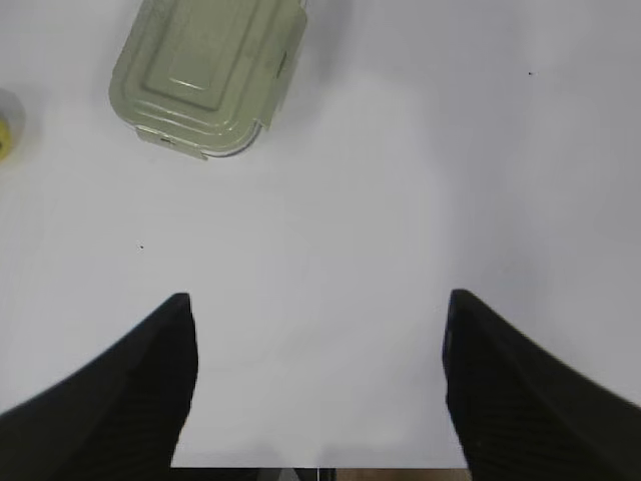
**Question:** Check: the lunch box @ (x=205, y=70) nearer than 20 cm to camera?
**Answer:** no

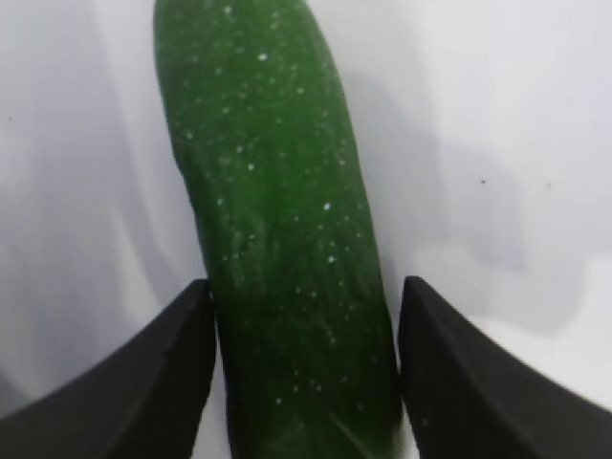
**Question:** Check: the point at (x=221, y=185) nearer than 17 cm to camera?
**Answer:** yes

